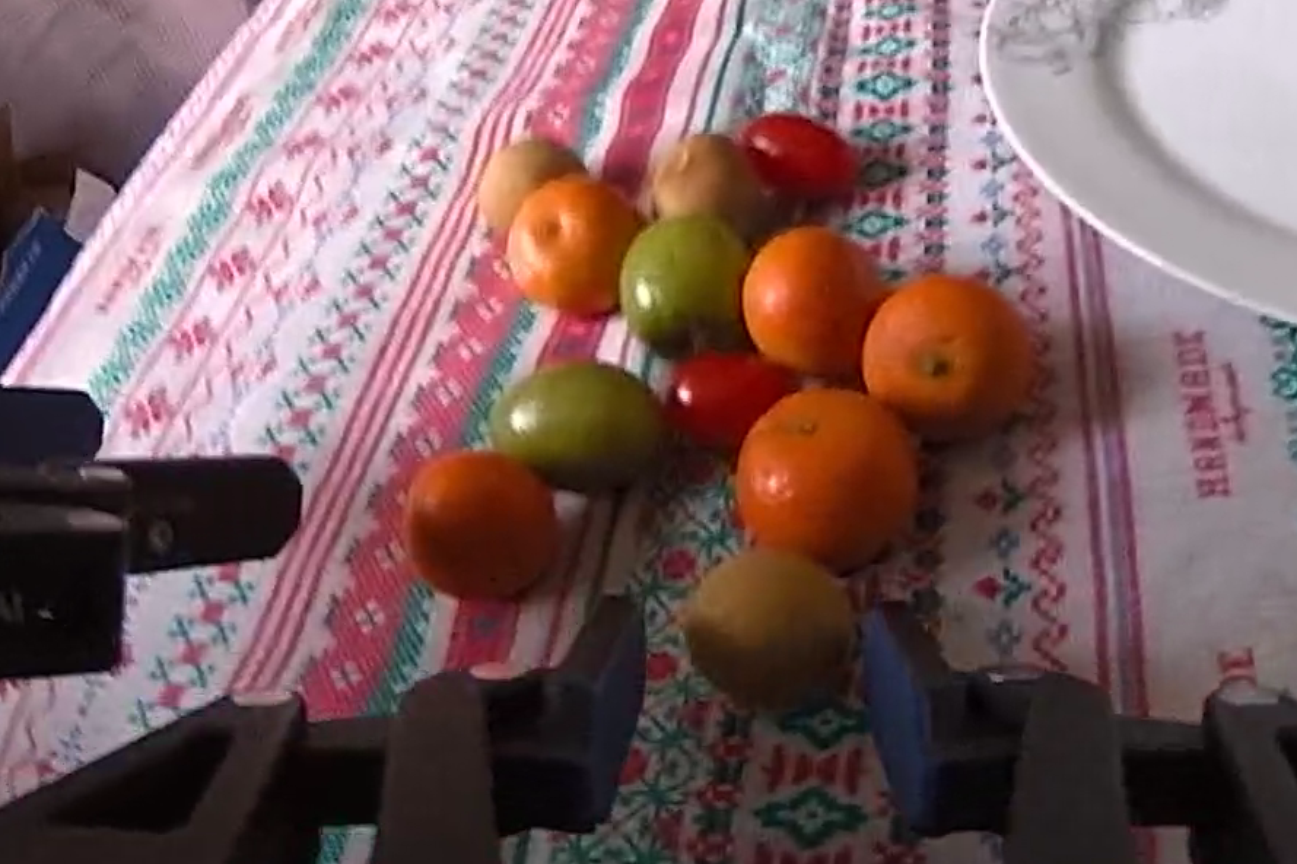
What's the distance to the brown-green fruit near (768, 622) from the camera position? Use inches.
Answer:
Approx. 6.4 inches.
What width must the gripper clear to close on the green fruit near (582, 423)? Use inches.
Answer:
Approx. 1.2 inches.
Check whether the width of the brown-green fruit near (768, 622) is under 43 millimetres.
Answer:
Yep.
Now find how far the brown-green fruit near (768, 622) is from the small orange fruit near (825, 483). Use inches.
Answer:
Approx. 1.1 inches.
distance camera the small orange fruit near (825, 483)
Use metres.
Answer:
Approx. 0.183 metres.
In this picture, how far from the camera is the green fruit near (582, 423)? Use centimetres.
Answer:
Approx. 20.6 centimetres.
